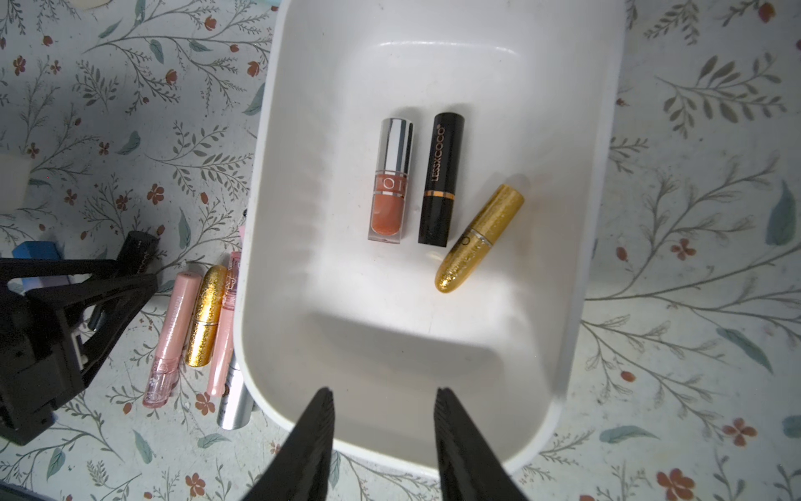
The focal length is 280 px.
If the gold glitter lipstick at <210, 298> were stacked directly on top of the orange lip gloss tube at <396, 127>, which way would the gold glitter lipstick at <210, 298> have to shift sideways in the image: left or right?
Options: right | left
right
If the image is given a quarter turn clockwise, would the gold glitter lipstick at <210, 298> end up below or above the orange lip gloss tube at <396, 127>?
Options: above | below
above
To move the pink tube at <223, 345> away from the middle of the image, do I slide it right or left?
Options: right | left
left
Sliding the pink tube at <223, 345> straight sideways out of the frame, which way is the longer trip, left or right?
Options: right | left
right
